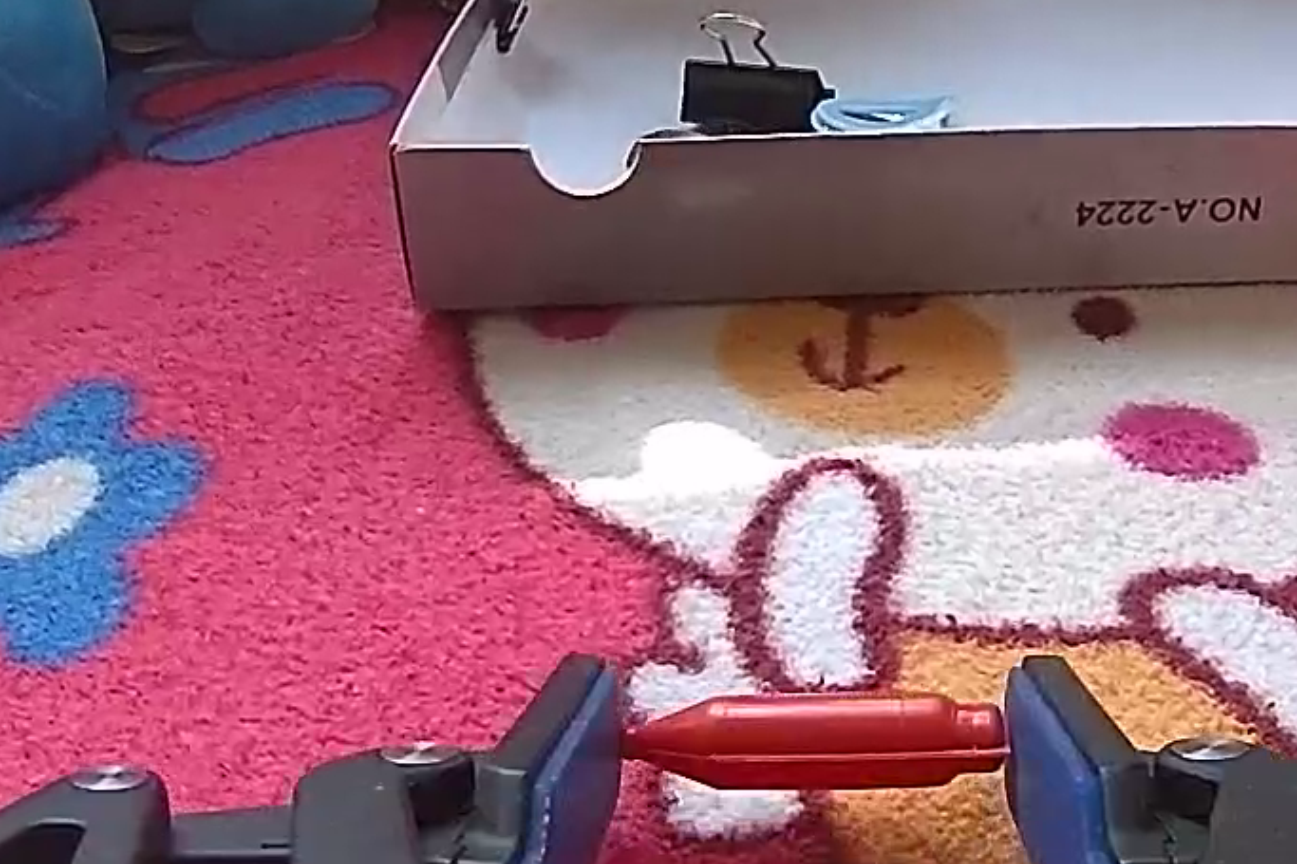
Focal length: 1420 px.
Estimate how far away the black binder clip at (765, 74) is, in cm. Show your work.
True size: about 3.2 cm
Edges: (684, 74), (817, 74)
Size in pixels = 817 - 684 = 133 px
Depth = focal length * true size / size in pixels = 1420 * 3.2 / 133 = 34.2 cm
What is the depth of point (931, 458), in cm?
22.9
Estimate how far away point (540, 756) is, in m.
0.115
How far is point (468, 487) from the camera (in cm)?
22.7
